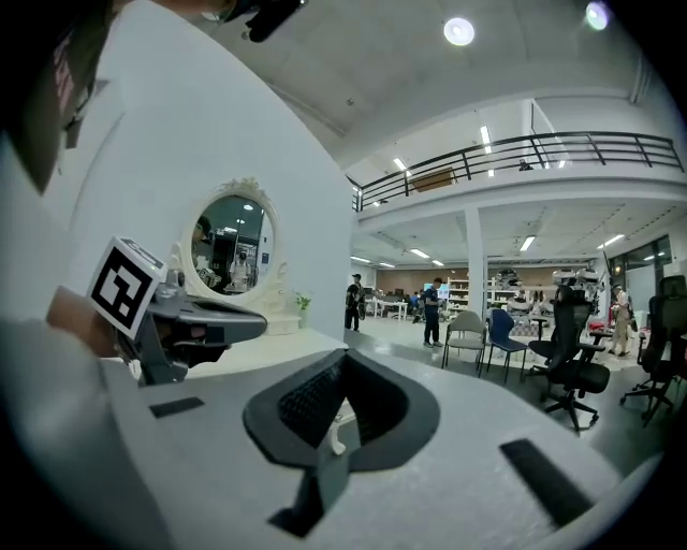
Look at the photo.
(1) Please tell me the depth of the spot at pixel (409, 256) as seen from the camera.
(A) 248 centimetres
(B) 1073 centimetres
(C) 516 centimetres
Solution: (C) 516 centimetres
(2) closest to cam between the spot at pixel (428, 232) and the spot at pixel (405, 268)?
(A) the spot at pixel (428, 232)
(B) the spot at pixel (405, 268)
Solution: (A) the spot at pixel (428, 232)
(3) Which is at a greater distance from the camera, the spot at pixel (325, 408) or the spot at pixel (325, 309)?
(A) the spot at pixel (325, 309)
(B) the spot at pixel (325, 408)
Solution: (A) the spot at pixel (325, 309)
(4) What's the range from the camera to the spot at pixel (272, 217)?
(A) 90 centimetres
(B) 61 centimetres
Solution: (A) 90 centimetres
